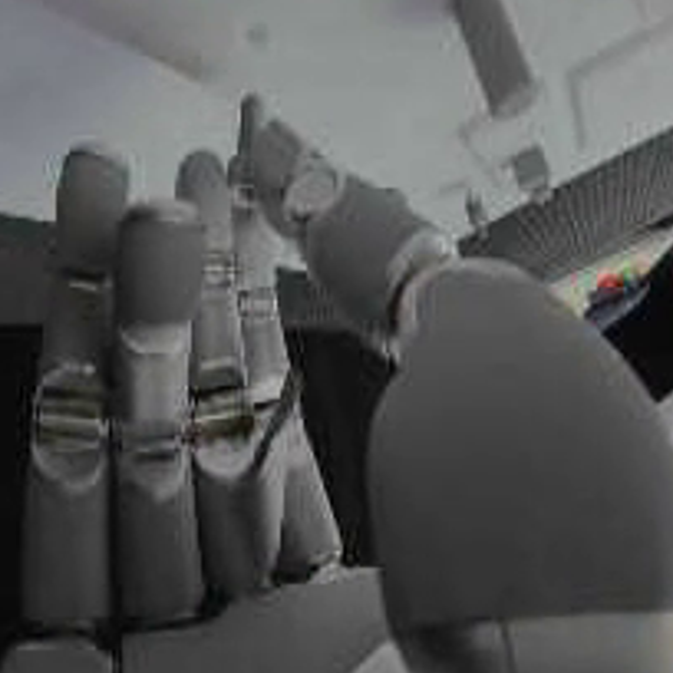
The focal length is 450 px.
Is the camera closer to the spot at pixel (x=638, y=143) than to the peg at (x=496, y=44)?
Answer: No
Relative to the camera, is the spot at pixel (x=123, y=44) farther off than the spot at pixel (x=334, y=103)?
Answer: No
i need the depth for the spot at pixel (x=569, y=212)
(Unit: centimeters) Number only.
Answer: 42.2
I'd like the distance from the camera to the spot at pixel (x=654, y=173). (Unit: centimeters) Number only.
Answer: 37.9
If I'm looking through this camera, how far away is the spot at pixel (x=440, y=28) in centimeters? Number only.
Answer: 14.4
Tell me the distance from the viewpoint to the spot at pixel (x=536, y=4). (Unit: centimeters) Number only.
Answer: 14.5
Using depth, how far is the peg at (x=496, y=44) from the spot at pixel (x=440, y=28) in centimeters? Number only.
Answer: 3.7
